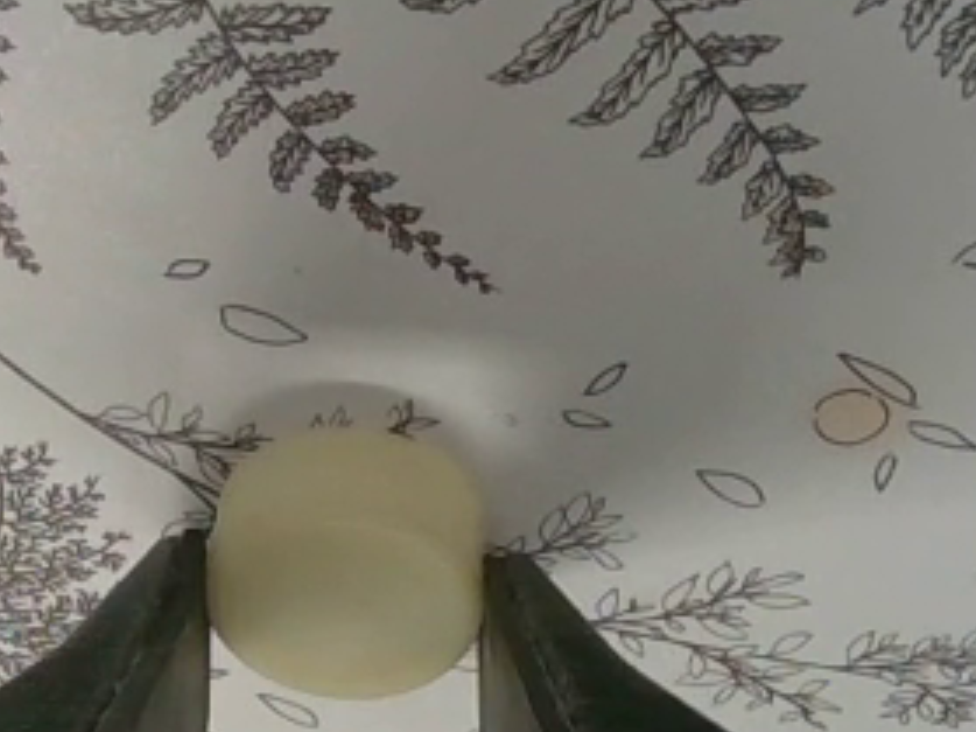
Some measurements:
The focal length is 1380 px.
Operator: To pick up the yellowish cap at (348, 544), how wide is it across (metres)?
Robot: A grasp on the yellowish cap at (348, 544) requires a jaw opening of about 0.027 m.
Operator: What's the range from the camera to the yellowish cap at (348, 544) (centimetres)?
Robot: Looking through the camera, the yellowish cap at (348, 544) is about 13.6 cm away.
